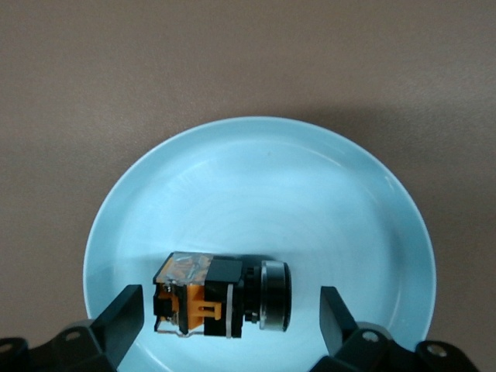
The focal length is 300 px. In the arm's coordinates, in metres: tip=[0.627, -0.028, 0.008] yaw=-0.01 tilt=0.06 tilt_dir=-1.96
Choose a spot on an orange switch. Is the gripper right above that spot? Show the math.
Orange switch: pixel (223, 296)
Going straight down, the gripper lands at: (231, 302)
Gap right in the picture ≈ -0.001 m
Gap up in the picture ≈ 0.015 m
Picture right, in the arm's axes = (cos(yaw), sin(yaw)) = (cos(-0.01), sin(-0.01)) = (1.000, -0.010)
Picture up, in the arm's axes = (-sin(yaw), cos(yaw)) = (0.010, 1.000)
Move = gap right × picture right + gap up × picture up = -0.001 × (1.000, -0.010) + 0.015 × (0.010, 1.000) = (-0.001, 0.015) m
Target = tip + move = (0.627, -0.028) + (-0.001, 0.015) = (0.626, -0.013) m
Distance to move = √((-0.001)² + 0.015²) = 0.015 m
Lined up (within 0.02 m)? 0.015 < 0.02, so yes
